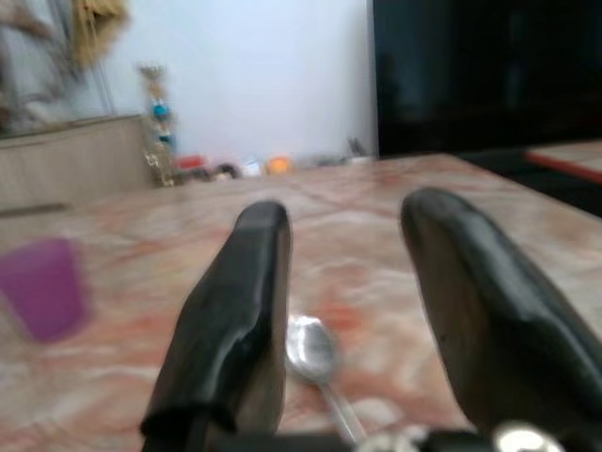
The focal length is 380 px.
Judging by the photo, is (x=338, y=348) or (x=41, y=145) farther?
(x=41, y=145)

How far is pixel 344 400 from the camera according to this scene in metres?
0.25

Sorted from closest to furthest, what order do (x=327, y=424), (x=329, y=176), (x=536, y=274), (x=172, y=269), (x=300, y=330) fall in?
(x=536, y=274)
(x=327, y=424)
(x=300, y=330)
(x=172, y=269)
(x=329, y=176)

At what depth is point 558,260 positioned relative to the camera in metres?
0.39

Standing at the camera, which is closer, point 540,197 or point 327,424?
point 327,424

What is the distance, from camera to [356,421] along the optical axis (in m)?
0.23

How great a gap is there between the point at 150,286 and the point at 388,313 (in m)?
0.27

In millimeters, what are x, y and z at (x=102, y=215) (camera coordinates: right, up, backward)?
(-405, 15, -766)

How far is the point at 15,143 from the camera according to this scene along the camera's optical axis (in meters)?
0.89

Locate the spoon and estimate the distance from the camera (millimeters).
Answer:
(315, 350), 290 millimeters

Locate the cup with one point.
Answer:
(43, 286)

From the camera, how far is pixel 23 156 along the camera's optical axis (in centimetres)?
90.1

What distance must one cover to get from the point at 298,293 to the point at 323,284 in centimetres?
2.9

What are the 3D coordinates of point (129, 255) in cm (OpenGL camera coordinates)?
(-24.0, -4.6, -52.7)

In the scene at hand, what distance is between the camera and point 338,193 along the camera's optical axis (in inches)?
28.53

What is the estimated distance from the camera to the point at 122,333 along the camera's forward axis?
1.144ft

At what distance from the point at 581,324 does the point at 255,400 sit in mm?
58

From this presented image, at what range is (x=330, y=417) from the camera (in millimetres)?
238

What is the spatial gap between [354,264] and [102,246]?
0.39 m
